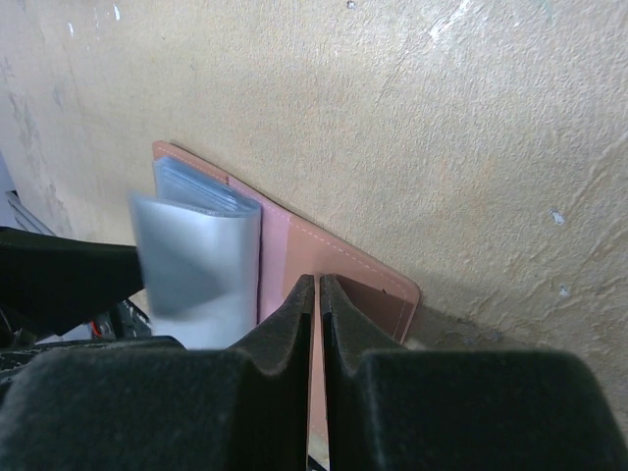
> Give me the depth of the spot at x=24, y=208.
58.8 centimeters
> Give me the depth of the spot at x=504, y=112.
9.1 centimeters
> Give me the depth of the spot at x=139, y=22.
18.6 centimeters
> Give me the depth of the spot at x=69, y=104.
29.1 centimeters
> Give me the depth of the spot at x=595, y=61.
7.7 centimeters
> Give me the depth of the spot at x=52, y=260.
18.0 centimeters
